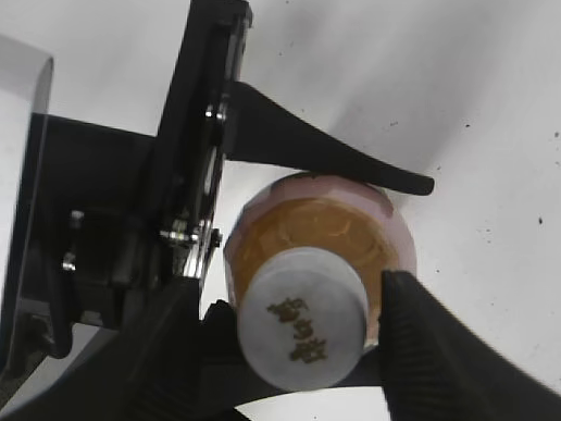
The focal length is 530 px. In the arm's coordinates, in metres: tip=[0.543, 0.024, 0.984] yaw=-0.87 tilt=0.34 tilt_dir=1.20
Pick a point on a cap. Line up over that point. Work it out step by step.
Cap: at (303, 323)
Spot straight below the gripper: (291, 313)
Offset right in the image: about 0.005 m
Offset up in the image: about 0.004 m
Image right, in the arm's axes = (cos(yaw), sin(yaw)) = (cos(-0.87), sin(-0.87)) = (0.645, -0.764)
Image up, in the arm's axes = (-sin(yaw), cos(yaw)) = (0.764, 0.645)
Move = offset right * image right + offset up * image up = 0.005 * (0.645, -0.764) + 0.004 * (0.764, 0.645) = (0.006, -0.001) m
Goal = tip + move = (0.543, 0.024) + (0.006, -0.001) = (0.549, 0.023) m
Distance to move = sqrt(0.006^2 + (-0.001)^2) = 0.006 m
Lined up before moving (within 0.02 m)? 0.006 < 0.02, so yes
